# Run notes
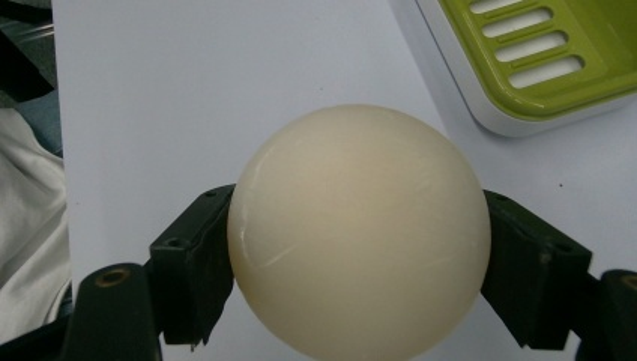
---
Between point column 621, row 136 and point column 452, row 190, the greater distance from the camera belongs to point column 621, row 136.
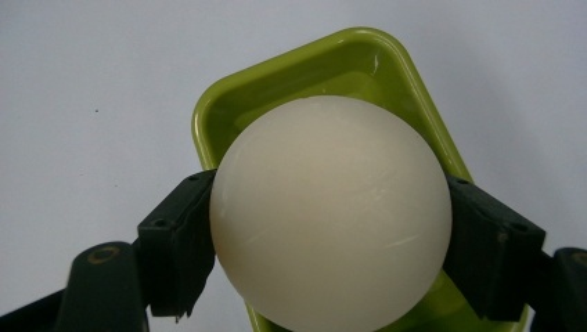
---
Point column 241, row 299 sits 140 mm from the camera.
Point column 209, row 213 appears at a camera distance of 82 mm.
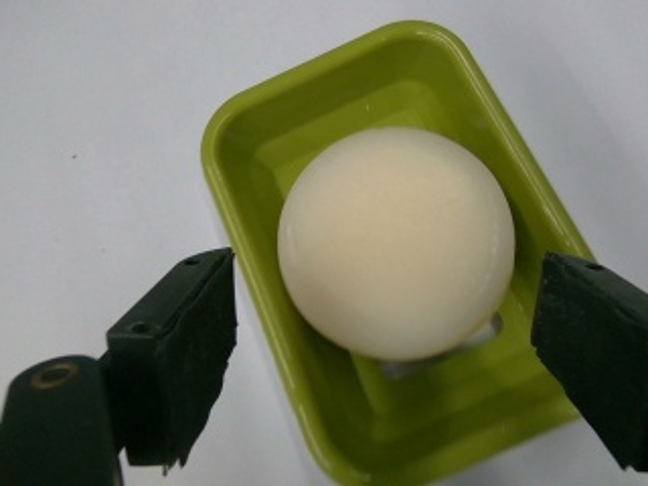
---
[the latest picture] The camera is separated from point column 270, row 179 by 160 mm.
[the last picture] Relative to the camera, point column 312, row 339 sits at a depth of 133 mm.
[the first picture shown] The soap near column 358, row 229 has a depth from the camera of 75 mm.
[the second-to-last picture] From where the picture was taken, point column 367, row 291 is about 74 mm away.
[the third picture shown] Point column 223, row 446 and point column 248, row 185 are 91 mm apart.
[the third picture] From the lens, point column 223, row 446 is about 154 mm away.
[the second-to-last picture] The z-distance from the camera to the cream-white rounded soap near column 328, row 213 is 72 mm.
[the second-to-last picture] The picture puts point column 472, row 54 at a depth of 148 mm.
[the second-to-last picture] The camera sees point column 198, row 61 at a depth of 167 mm.
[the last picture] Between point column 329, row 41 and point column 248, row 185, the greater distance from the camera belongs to point column 329, row 41.
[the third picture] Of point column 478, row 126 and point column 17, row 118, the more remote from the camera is point column 17, row 118.
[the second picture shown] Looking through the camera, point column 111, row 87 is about 170 mm away.
